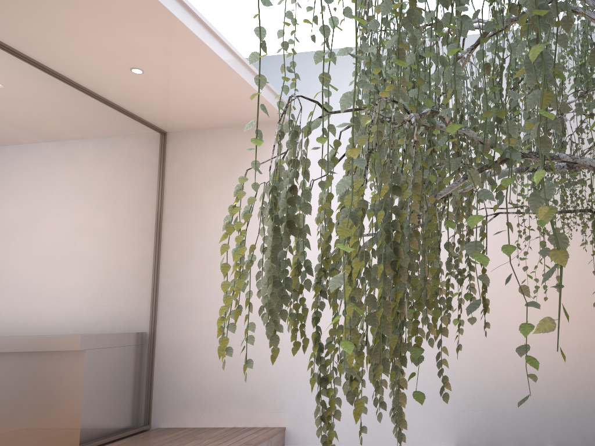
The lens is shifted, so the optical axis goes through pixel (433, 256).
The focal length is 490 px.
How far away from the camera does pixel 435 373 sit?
3671 millimetres

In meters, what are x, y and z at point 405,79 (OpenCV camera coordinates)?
(-0.05, -0.29, 0.79)

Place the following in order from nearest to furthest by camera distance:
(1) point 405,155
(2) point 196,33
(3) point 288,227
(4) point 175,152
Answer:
(3) point 288,227 → (1) point 405,155 → (2) point 196,33 → (4) point 175,152

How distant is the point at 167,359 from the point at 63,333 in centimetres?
90

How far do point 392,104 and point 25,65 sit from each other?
9.75 ft

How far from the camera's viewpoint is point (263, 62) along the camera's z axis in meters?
4.17

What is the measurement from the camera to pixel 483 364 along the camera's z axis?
363 cm

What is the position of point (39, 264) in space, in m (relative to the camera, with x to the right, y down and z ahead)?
(-2.43, 0.05, 3.00)

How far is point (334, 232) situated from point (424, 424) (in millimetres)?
1651

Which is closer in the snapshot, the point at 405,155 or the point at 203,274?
the point at 405,155

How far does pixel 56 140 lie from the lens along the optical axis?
3146mm

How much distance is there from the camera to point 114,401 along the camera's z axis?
3.56 meters

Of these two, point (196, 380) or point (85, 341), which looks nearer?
point (85, 341)

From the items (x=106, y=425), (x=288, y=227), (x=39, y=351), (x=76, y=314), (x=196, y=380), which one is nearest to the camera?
(x=288, y=227)

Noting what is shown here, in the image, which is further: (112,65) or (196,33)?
(112,65)

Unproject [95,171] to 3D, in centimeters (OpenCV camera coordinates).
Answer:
(-241, -60, 345)

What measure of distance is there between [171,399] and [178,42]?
8.81 ft

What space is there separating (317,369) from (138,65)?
95.5 inches

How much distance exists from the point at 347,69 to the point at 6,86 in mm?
2207

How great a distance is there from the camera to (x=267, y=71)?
4.15 meters

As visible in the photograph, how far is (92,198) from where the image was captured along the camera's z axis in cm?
341

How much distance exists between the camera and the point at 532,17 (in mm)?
647

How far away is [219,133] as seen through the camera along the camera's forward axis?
4.14 meters
